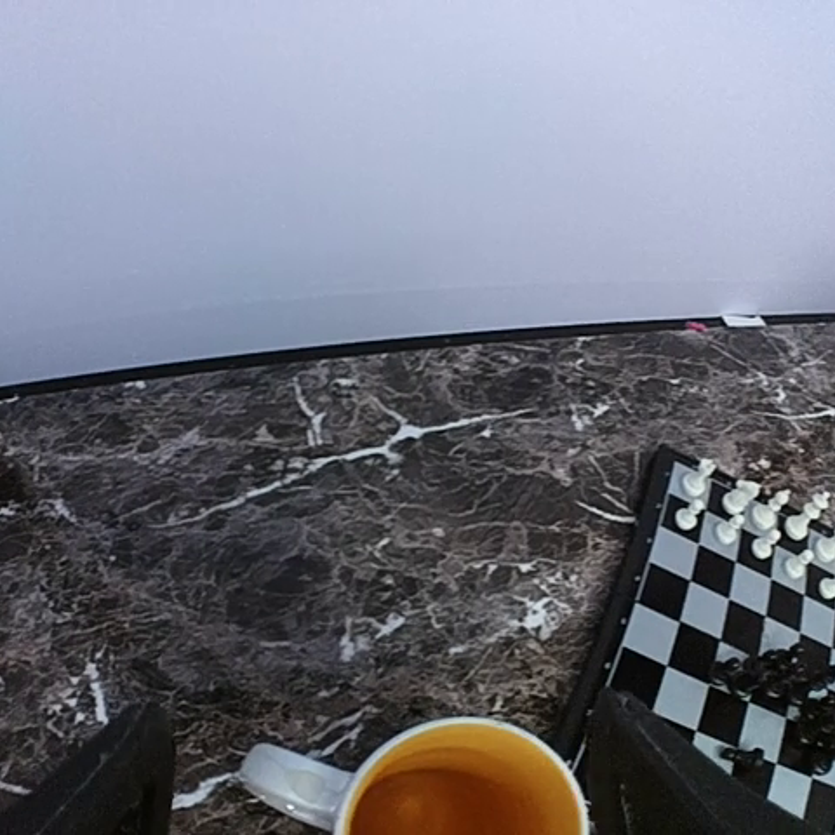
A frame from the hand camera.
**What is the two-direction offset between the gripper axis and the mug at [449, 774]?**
right by 37 millimeters; down by 177 millimeters

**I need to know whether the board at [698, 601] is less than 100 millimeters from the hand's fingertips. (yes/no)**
no

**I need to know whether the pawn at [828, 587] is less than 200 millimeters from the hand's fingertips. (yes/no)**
no

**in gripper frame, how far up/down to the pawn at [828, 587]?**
down by 156 millimeters

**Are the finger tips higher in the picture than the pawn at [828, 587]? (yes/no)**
no

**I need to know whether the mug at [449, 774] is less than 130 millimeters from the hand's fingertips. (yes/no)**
no

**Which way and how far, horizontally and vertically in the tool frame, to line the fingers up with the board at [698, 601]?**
right by 209 millimeters; down by 154 millimeters

